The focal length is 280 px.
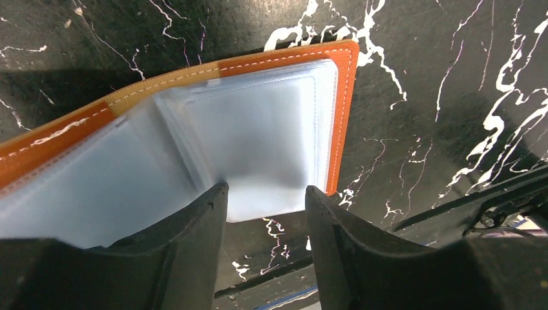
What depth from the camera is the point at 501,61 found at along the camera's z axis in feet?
0.517

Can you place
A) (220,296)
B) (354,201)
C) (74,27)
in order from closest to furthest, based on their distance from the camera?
(74,27)
(354,201)
(220,296)

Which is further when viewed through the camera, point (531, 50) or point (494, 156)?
point (494, 156)

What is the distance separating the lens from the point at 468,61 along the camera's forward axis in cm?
14.9

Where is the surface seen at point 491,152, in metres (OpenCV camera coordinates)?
(0.187, -0.005, 0.231)

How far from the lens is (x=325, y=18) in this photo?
0.359 feet

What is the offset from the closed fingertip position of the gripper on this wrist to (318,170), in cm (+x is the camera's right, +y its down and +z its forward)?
(3.1, -1.0, 1.0)

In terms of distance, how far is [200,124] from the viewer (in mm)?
118

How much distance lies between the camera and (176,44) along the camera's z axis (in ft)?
0.326

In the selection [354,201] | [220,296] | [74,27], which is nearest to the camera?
[74,27]

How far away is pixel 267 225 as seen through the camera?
0.665 feet

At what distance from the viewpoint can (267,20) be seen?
10.3 centimetres

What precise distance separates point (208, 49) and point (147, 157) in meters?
0.049

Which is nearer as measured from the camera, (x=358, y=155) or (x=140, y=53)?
(x=140, y=53)

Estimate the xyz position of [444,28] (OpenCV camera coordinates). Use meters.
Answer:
(0.083, -0.061, 0.130)

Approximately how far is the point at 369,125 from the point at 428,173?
0.098 m

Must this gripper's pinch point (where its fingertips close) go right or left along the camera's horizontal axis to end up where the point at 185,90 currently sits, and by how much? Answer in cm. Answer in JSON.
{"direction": "left", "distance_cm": 3.0}

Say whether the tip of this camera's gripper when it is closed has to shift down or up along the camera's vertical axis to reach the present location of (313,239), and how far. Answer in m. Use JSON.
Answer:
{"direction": "down", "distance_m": 0.019}

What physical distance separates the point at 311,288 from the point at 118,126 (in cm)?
30.7

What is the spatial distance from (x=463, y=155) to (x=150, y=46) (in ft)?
0.776

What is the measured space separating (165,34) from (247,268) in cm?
20.3

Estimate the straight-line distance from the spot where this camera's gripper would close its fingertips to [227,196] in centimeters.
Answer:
2.0

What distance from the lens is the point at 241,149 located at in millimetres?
132

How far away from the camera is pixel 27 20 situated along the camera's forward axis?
8.2cm

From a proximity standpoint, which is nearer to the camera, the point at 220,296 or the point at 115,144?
the point at 115,144

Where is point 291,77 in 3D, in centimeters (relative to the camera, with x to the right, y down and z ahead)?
(0.9, -3.2, 11.3)

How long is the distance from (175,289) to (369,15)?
0.397 feet
